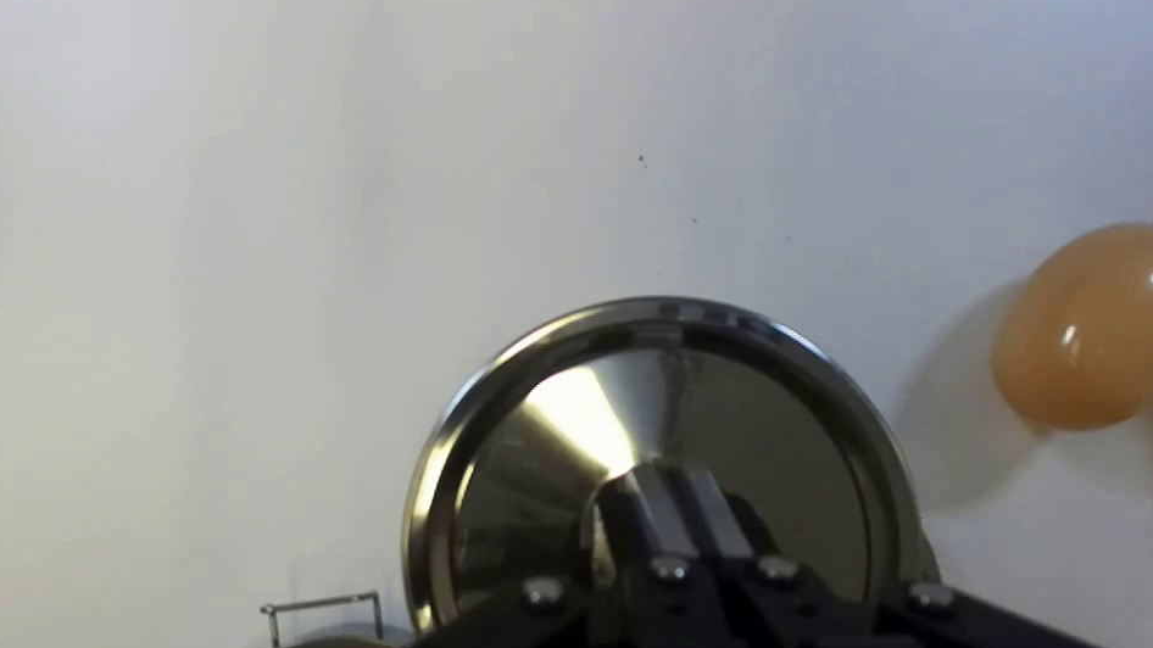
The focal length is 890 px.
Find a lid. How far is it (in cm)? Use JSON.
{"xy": [696, 408], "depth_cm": 18.4}
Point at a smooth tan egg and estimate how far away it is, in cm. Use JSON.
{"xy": [1098, 328], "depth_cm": 23.4}
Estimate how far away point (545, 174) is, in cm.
27.5
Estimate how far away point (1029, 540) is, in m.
0.28
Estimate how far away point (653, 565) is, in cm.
13.1
